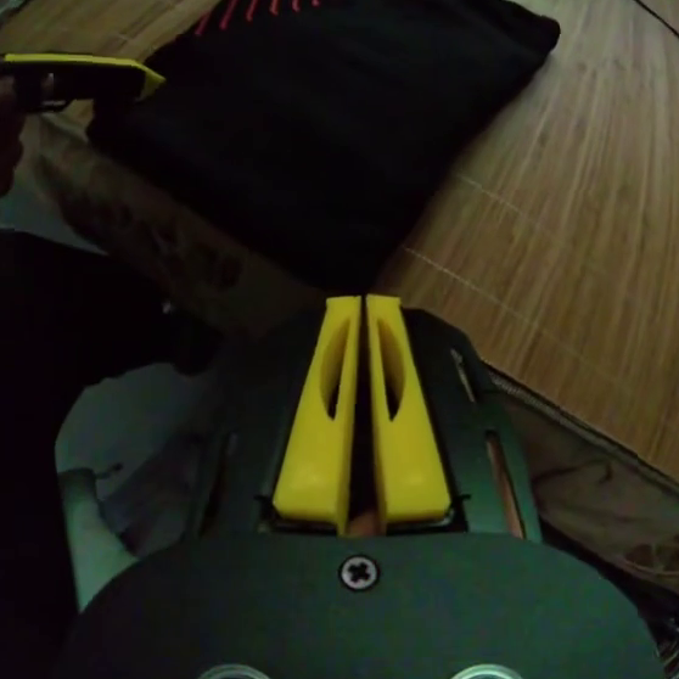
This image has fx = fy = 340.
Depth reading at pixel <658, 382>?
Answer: About 167mm.
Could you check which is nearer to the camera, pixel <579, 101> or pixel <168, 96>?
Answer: Pixel <168, 96>.
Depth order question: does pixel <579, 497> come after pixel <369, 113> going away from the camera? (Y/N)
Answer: Y.
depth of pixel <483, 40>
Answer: About 175mm.
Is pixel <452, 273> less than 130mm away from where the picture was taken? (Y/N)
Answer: N.
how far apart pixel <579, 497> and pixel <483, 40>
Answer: About 353mm.
